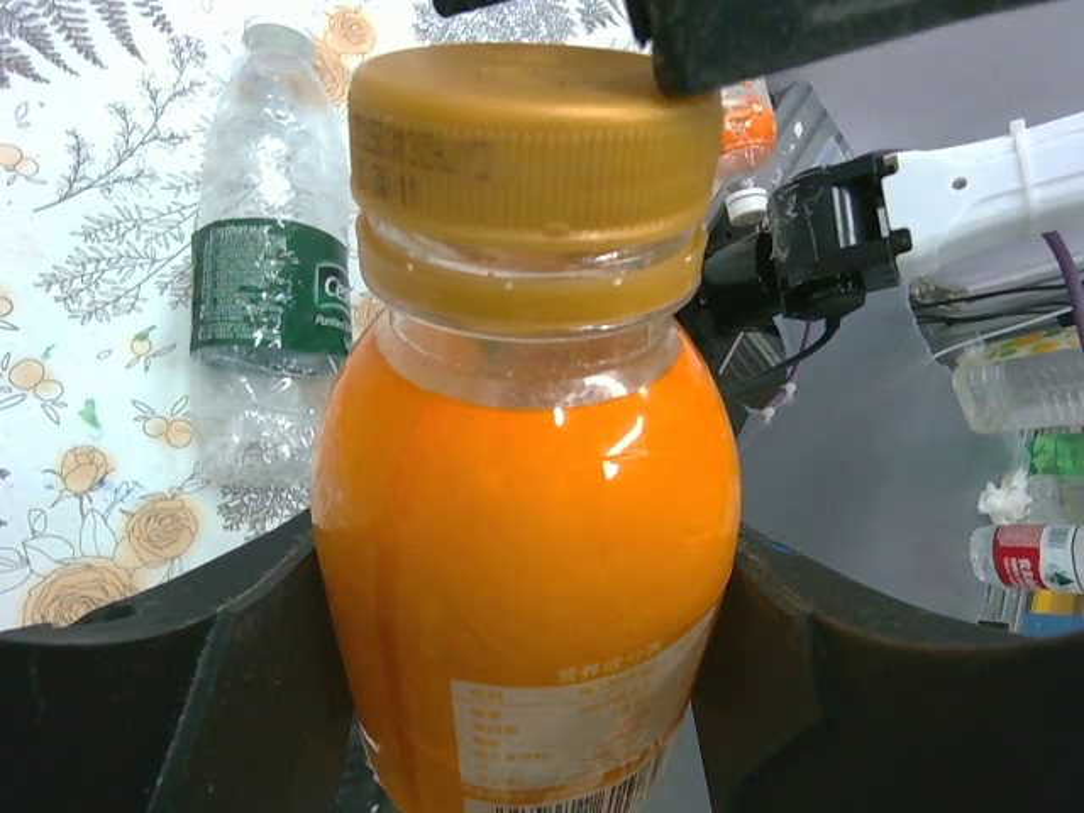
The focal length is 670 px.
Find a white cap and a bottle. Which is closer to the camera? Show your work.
White cap: pixel (747, 204), depth ≈ 50.0 cm
Bottle: pixel (525, 478), depth ≈ 7.3 cm
Comparison: 7.3 < 50.0
Closer to the camera: bottle
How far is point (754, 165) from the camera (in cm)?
50.4
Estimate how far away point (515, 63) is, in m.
0.071
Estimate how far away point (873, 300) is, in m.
0.652
